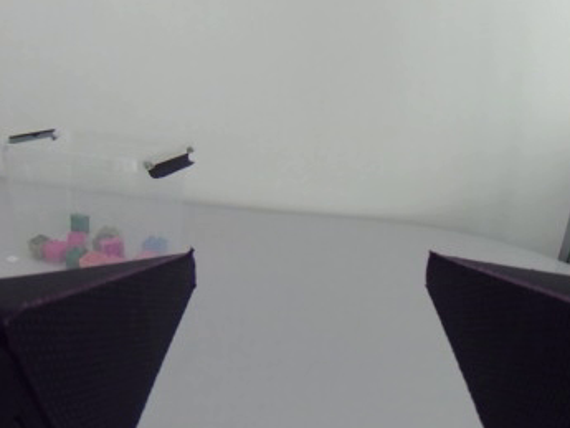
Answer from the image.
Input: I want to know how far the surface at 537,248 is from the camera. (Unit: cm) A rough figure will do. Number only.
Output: 82
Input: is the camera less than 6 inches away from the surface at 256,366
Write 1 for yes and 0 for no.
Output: 0
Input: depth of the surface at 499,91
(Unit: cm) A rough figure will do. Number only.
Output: 71
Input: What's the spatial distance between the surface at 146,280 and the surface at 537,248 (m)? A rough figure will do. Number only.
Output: 1.01
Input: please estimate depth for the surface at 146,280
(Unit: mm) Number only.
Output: 78
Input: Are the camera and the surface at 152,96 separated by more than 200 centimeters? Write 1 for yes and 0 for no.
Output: 0
